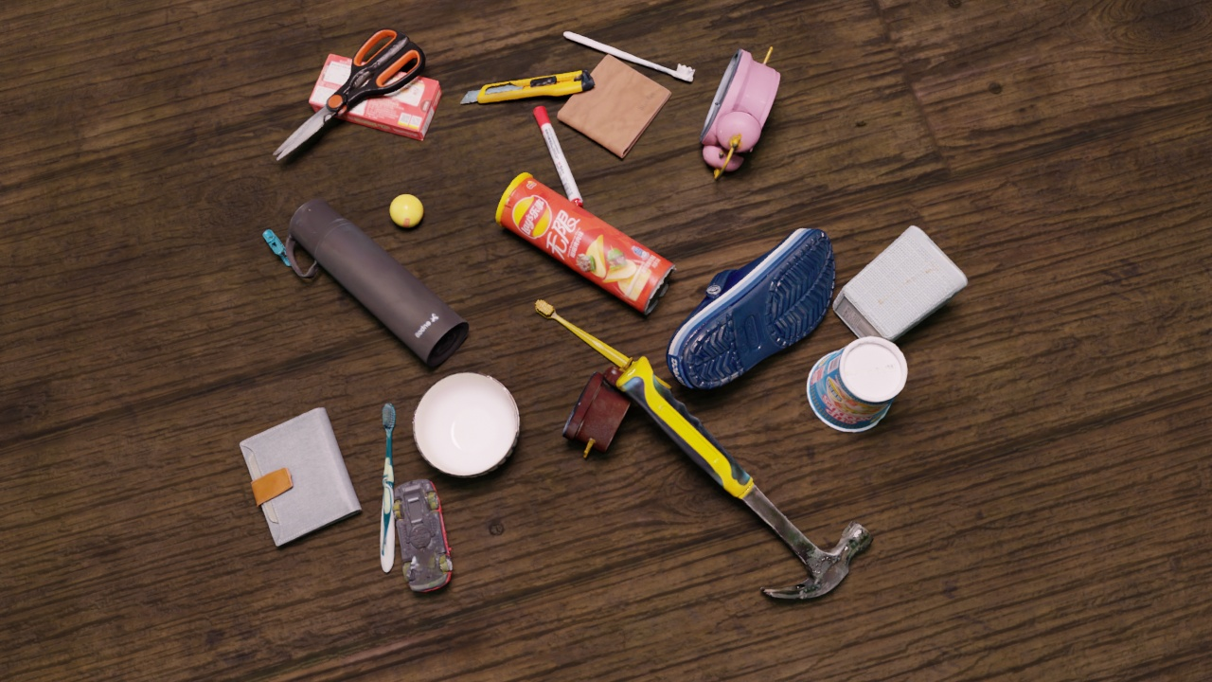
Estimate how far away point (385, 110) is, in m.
1.099
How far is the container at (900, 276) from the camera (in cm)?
98.8
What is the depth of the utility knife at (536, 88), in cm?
110.2
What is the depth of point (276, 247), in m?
1.058
